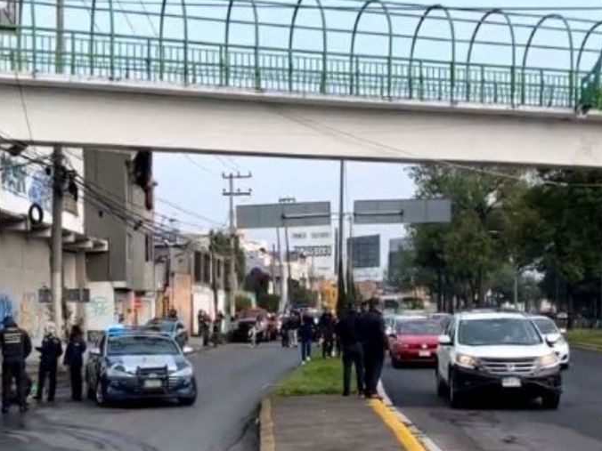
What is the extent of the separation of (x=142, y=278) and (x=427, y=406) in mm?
49731

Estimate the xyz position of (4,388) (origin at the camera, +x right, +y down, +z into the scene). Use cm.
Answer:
(-541, 297, 2344)

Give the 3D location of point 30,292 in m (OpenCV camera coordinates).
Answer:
(-10.09, 2.49, 48.08)

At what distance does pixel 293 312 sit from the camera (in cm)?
6723

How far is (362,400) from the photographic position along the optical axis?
2095 cm

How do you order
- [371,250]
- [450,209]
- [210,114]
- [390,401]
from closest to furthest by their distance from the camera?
[390,401] → [210,114] → [450,209] → [371,250]

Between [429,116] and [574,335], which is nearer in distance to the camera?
[429,116]

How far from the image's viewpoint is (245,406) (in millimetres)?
23880

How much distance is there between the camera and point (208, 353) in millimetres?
55755

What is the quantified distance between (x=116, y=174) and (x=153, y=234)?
9.68 metres

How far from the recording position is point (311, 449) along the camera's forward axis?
1434cm

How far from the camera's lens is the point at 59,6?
90.2ft

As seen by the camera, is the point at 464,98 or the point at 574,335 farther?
the point at 574,335

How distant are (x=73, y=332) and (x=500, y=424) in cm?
1072

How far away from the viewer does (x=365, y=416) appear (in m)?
18.1

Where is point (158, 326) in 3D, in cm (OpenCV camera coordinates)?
(-474, 336, 4318)

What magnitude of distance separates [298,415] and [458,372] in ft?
14.1

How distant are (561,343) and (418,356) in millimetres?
5314

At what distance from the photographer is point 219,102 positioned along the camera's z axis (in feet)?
95.3

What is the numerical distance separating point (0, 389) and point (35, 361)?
46.2 ft

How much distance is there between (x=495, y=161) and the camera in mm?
31731

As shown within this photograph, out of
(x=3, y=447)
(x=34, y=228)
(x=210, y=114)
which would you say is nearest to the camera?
(x=3, y=447)

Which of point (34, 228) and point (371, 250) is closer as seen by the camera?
point (34, 228)
